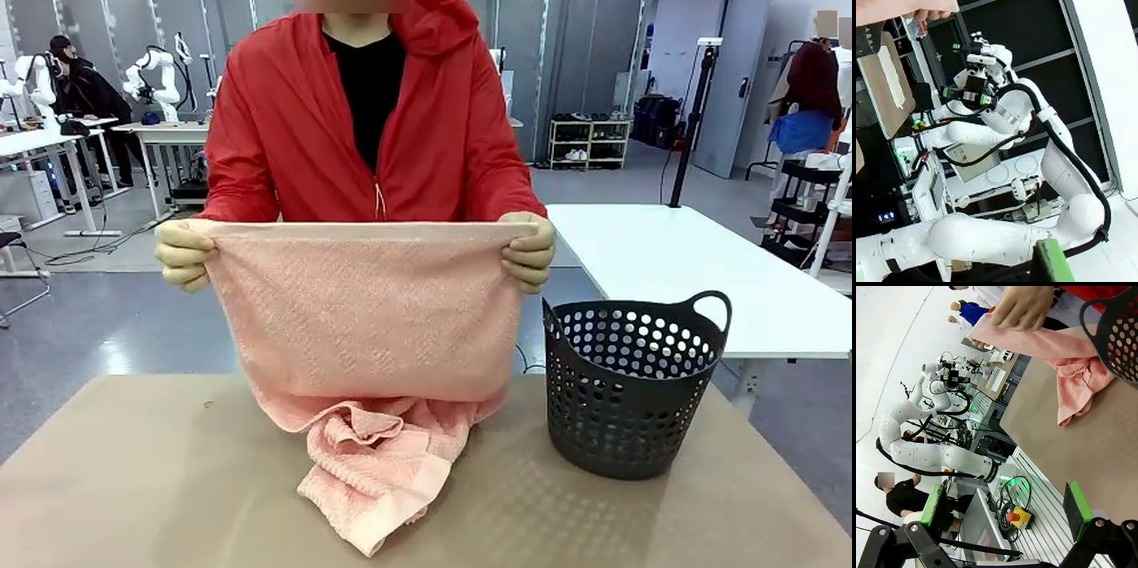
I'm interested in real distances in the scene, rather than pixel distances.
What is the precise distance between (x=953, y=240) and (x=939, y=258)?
7.3 centimetres

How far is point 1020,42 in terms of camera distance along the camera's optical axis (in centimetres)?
420.2

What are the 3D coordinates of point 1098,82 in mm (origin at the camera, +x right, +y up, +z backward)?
(1006, 557, -4085)

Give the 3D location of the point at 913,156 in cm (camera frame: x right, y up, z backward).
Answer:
(-42.5, -8.1, -213.6)

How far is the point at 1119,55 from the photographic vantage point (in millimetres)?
4029

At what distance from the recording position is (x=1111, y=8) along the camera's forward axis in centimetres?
391.5

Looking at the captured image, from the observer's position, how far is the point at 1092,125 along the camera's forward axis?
4414 millimetres

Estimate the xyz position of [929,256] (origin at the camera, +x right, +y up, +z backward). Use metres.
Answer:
(-0.164, -0.292, -1.038)

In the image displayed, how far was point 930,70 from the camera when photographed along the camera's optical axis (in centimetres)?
426.0

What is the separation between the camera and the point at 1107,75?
4.068m

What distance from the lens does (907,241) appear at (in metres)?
1.035

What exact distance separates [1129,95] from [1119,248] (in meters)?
1.493

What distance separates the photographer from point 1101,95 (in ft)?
13.554

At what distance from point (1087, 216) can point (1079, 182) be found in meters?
0.086

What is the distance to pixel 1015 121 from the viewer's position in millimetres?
1172
